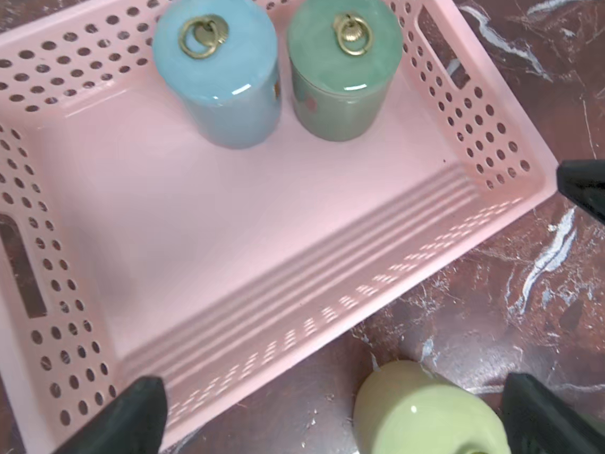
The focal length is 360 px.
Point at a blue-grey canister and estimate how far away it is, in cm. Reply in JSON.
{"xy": [215, 39], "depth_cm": 22.0}
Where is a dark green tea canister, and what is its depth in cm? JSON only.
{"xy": [342, 30], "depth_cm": 23.3}
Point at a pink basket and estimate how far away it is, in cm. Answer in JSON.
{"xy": [169, 256], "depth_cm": 28.2}
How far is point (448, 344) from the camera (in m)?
0.29
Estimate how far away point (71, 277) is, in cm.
25.6
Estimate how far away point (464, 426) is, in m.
0.19
